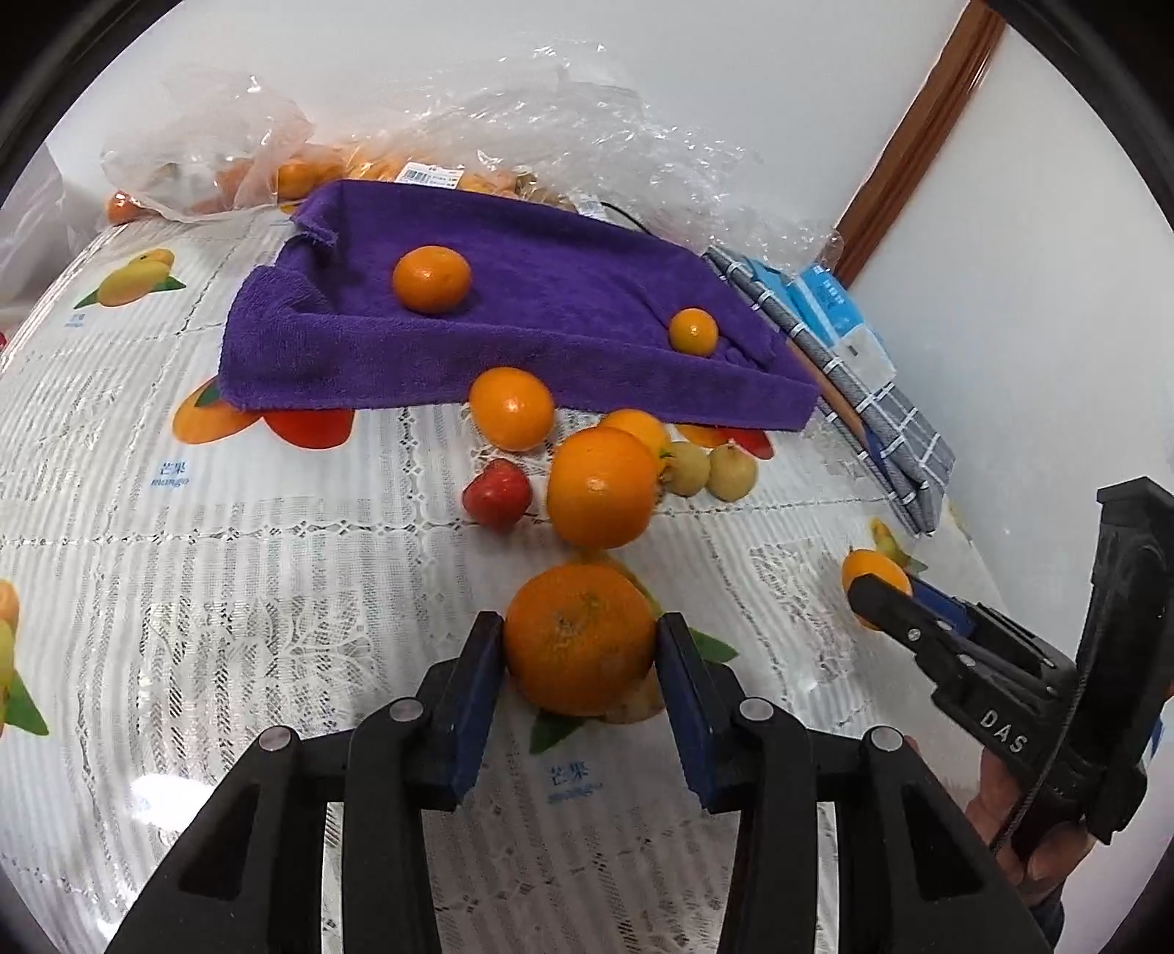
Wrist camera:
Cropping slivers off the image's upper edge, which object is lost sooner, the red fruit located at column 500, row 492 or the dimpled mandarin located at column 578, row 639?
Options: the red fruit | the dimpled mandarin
the red fruit
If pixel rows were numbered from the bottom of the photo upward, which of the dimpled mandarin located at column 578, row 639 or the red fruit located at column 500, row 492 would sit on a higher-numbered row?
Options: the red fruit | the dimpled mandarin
the red fruit
